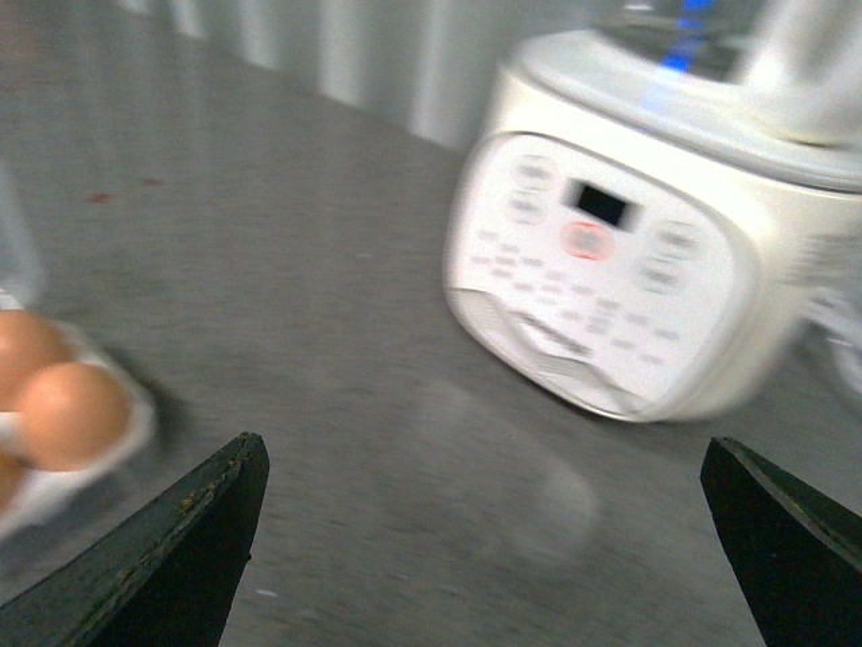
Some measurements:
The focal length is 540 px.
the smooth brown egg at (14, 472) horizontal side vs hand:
left
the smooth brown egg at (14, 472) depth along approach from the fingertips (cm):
7.9
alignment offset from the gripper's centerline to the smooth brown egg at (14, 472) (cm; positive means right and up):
(-17.5, -8.6)
